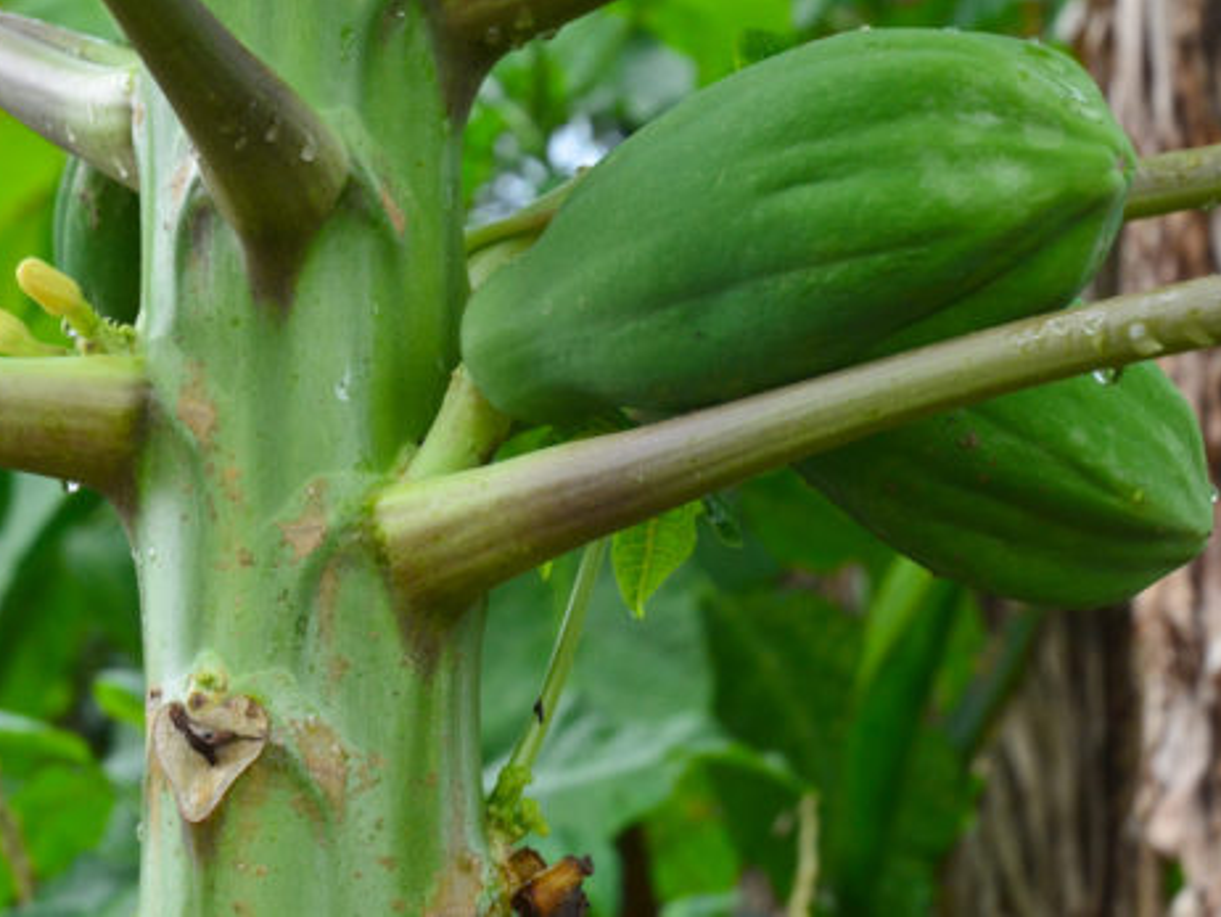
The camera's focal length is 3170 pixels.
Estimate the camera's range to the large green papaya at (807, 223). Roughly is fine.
Roughly 79 cm.
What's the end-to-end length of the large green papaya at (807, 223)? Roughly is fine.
Roughly 17 cm.
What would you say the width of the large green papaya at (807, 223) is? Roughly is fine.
Roughly 8 cm.
